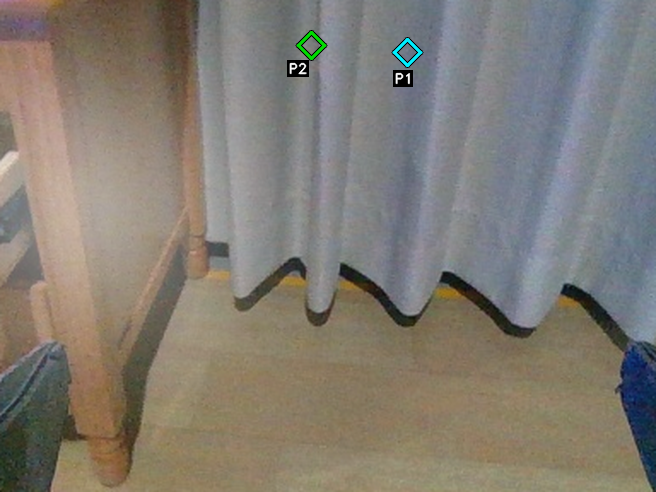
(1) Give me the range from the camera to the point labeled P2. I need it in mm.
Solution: 778 mm
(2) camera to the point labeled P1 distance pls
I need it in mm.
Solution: 776 mm
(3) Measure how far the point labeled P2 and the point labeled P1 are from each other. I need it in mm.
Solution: 110 mm
